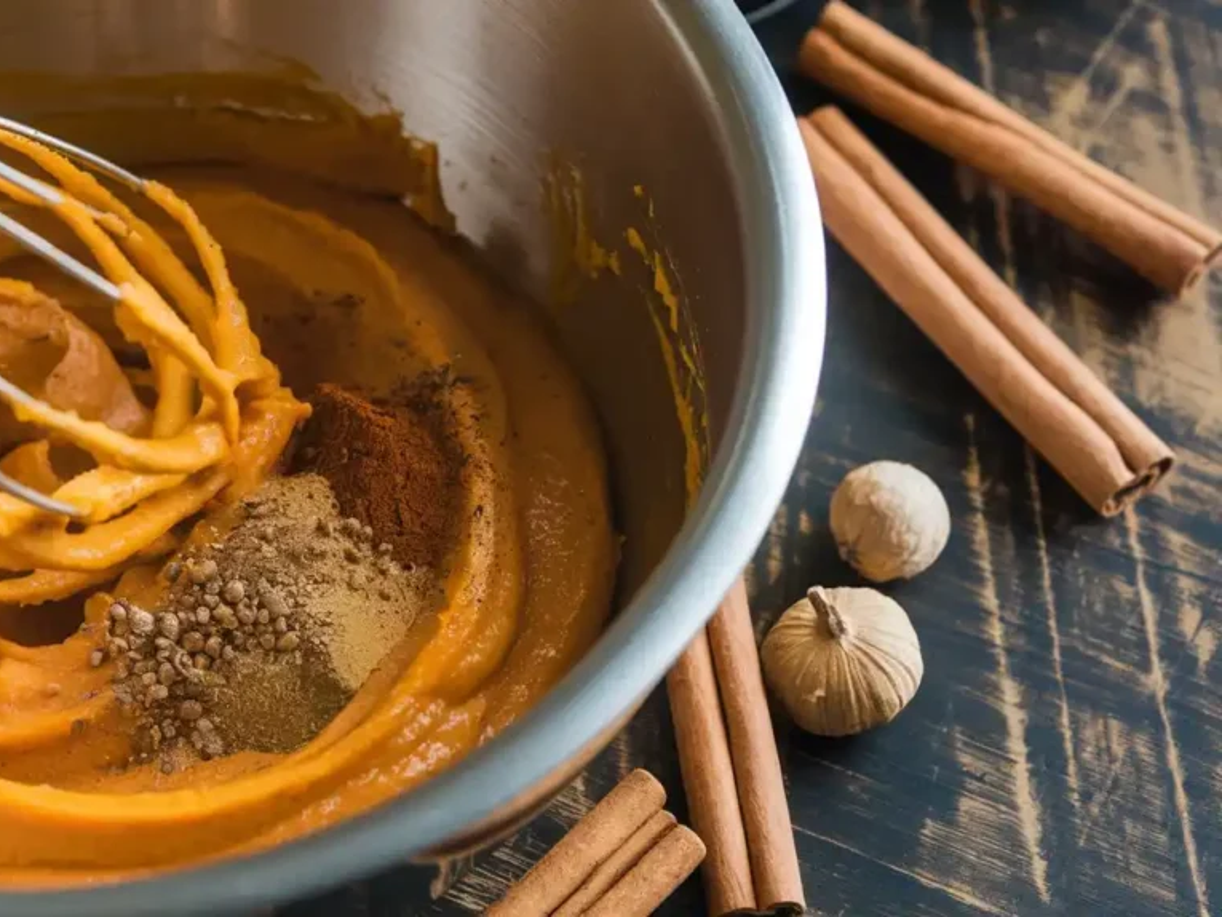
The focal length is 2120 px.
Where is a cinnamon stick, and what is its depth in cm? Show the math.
Position in the image: (979, 321)
Endpoints: (801, 122), (1141, 494)
Apparent size = sqrt((1141 - 801)**2 + (494 - 122)**2) = 504 px
Physical size ~ 8.9 cm
Distance = focal length * physical size / apparent size = 2120 * 8.9 / 504 = 37.4 cm
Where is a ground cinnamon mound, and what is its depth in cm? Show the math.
Position in the image: (382, 470)
Endpoints: (315, 389), (443, 555)
Apparent size = sqrt((443 - 315)**2 + (555 - 389)**2) = 210 px
Physical size ~ 3.2 cm
Distance = focal length * physical size / apparent size = 2120 * 3.2 / 210 = 32.3 cm
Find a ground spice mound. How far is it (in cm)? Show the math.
Position in the image: (262, 628)
Endpoints: (134, 743), (384, 543)
Apparent size = sqrt((384 - 134)**2 + (743 - 543)**2) = 320 px
Physical size ~ 4.7 cm
Distance = focal length * physical size / apparent size = 2120 * 4.7 / 320 = 31.1 cm
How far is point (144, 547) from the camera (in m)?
0.324
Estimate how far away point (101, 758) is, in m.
0.310
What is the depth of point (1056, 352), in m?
0.372
